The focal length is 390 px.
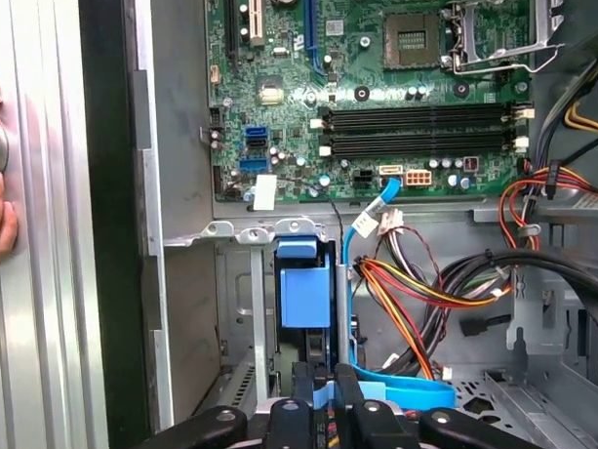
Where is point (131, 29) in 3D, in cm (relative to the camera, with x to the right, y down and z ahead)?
(-6.8, -7.8, 15.6)

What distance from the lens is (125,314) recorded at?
6.19 inches

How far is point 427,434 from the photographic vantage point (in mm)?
103

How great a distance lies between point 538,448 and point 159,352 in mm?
138

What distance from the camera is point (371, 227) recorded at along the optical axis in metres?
0.250

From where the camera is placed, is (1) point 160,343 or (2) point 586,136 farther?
(2) point 586,136

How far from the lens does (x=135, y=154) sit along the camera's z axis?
157mm

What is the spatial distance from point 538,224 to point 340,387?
0.230m

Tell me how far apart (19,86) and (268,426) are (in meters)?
0.378

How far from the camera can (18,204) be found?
1.121 ft

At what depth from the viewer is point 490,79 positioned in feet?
0.956

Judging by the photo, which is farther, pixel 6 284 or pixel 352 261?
pixel 6 284

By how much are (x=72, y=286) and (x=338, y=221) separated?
0.245 metres

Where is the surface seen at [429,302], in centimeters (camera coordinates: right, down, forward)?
(8.3, 5.0, 24.5)

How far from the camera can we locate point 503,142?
28.7 cm

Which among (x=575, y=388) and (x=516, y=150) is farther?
(x=516, y=150)

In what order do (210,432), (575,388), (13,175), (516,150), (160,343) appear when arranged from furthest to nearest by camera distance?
(13,175) > (516,150) > (575,388) > (160,343) > (210,432)

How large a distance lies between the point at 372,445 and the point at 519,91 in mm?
292

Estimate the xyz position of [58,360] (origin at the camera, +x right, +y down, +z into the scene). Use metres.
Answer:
(-0.222, 0.125, 0.347)

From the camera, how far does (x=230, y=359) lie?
32.8 centimetres

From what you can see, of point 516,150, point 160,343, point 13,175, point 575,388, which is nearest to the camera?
point 160,343

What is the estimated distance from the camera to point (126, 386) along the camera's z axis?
6.24 inches

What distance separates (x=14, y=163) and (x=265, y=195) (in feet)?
0.832
